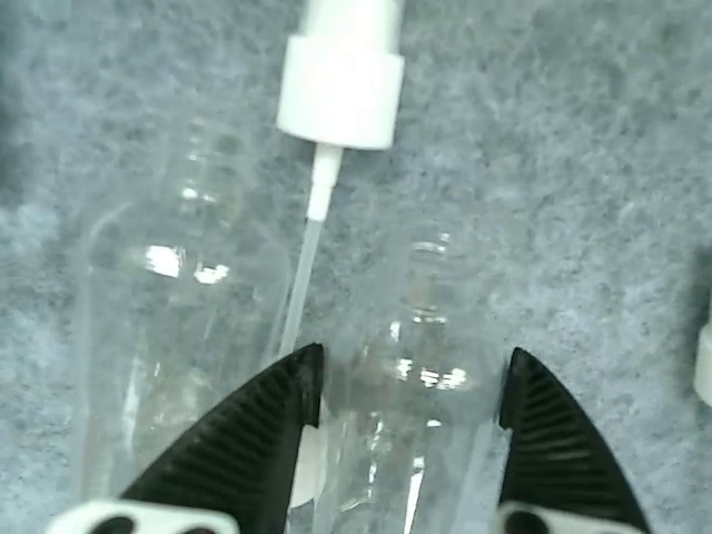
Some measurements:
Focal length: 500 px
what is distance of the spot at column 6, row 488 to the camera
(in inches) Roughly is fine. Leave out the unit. 7
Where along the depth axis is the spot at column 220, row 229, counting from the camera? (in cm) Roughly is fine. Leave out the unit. 12
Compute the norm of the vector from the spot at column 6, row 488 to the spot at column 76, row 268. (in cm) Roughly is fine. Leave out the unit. 10
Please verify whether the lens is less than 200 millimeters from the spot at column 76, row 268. Yes.
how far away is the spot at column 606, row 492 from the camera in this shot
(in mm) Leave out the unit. 83
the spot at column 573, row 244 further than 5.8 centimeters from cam Yes.
